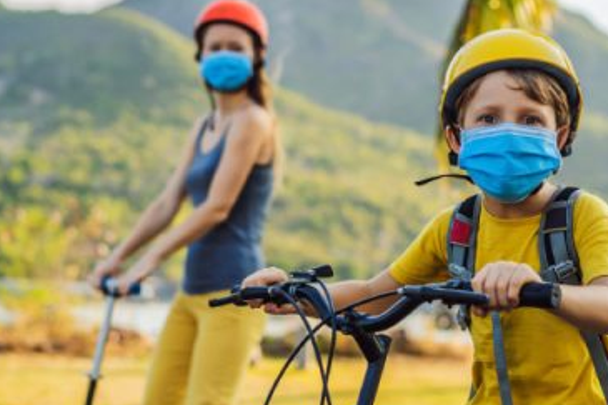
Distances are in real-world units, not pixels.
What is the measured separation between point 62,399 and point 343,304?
22.8ft

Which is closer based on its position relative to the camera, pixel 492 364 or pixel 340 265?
pixel 492 364

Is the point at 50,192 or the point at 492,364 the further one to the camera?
the point at 50,192

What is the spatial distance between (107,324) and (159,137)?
1669 inches

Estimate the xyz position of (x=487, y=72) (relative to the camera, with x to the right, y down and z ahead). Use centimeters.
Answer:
(41, -29, 335)

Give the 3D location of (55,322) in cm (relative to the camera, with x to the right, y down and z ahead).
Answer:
(-220, 106, 1309)

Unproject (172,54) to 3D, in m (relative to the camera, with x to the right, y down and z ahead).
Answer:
(-4.98, -5.60, 56.22)

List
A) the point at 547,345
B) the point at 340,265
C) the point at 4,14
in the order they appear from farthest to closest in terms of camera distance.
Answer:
the point at 4,14
the point at 340,265
the point at 547,345

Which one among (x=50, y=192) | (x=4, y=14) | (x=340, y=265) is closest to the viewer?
(x=340, y=265)

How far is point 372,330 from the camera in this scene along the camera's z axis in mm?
3052

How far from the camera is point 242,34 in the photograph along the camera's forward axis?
551 centimetres

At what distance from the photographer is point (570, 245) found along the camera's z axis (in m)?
3.35

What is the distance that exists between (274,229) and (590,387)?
3647 cm

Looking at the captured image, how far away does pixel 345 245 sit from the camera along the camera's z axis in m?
38.2

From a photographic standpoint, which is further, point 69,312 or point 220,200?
point 69,312

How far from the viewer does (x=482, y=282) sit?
287cm

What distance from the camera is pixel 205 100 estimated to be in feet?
168

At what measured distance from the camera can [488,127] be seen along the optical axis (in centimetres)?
332

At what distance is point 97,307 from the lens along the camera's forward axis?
46.6 feet

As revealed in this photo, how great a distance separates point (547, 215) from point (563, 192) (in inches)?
3.7

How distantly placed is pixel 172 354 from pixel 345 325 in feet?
8.38

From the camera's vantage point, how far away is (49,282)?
46.0 feet

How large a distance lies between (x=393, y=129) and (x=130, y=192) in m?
17.5
